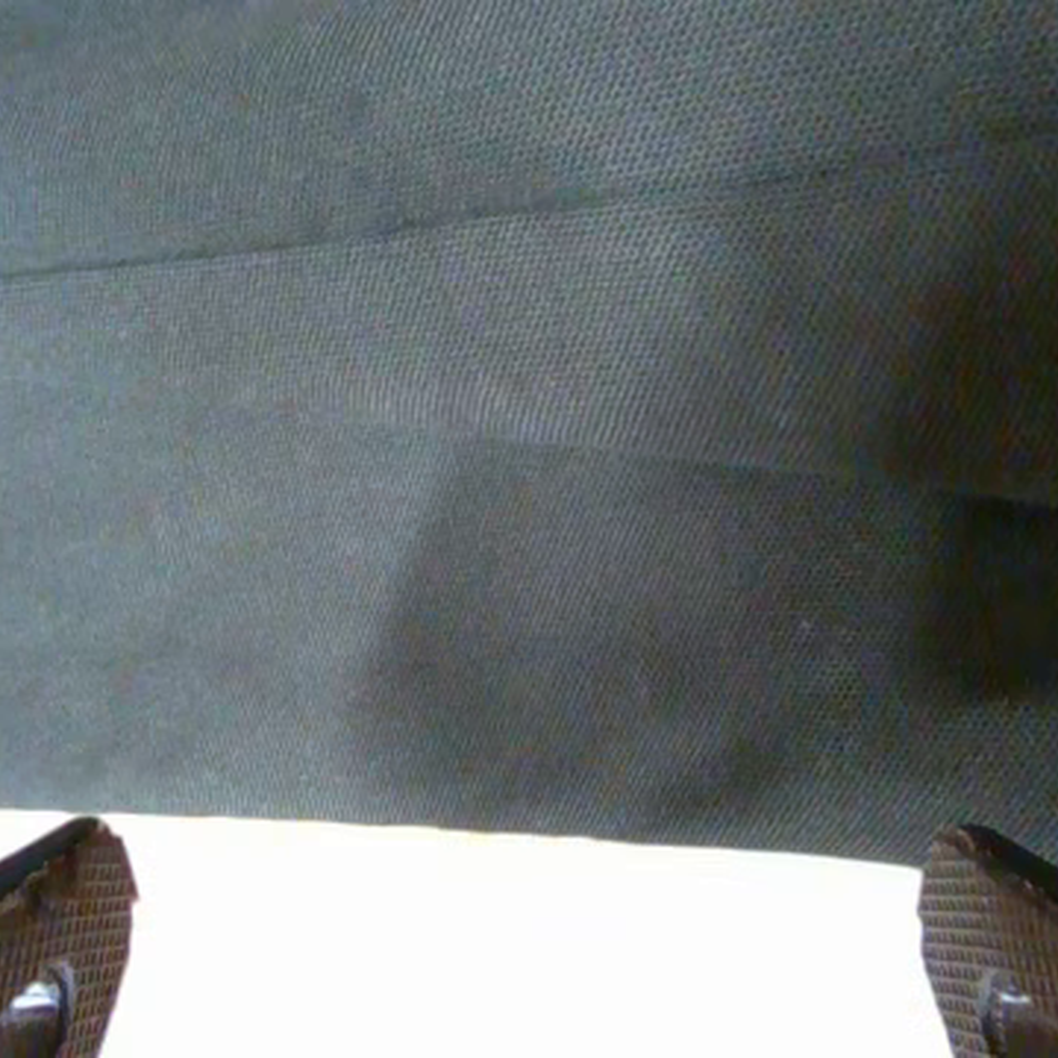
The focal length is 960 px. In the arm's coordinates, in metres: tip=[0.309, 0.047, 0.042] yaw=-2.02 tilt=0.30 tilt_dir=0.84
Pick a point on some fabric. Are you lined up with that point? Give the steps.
Fabric: pixel (724, 424)
Spot straight below the gripper: (622, 648)
Error right in the image ≈ 0.012 m
Error up in the image ≈ 0.036 m
Image right, in the arm's axes = (cos(yaw), sin(yaw)) = (cos(-2.02), sin(-2.02)) = (-0.434, -0.901)
Image up, in the arm's axes = (-sin(yaw), cos(yaw)) = (0.901, -0.434)
Move = error right * image right + error up * image up = 0.012 * (-0.434, -0.901) + 0.036 * (0.901, -0.434) = (0.027, -0.026) m
Goal = tip + move = (0.309, 0.047) + (0.027, -0.026) = (0.336, 0.021) m
Distance to move = sqrt(0.027^2 + (-0.026)^2) = 0.037 m
Lined up (within 0.02 m)? 0.037 >= 0.02, so no
